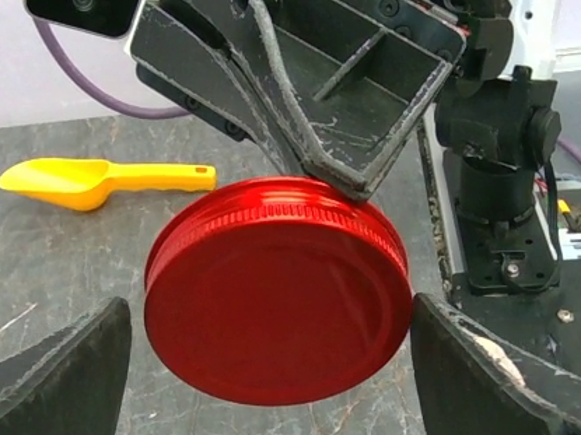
- the spot at (53, 425) depth: 9 cm
- Distance (the spot at (489, 372), the spot at (53, 425)): 7 cm
- the spot at (265, 410) camera distance: 43 cm
- deeper of the spot at (188, 196) and the spot at (254, 258): the spot at (188, 196)
- measured depth of the spot at (214, 133): 75 cm
- the spot at (489, 372) depth value: 9 cm
- depth reading for the spot at (223, 107): 18 cm
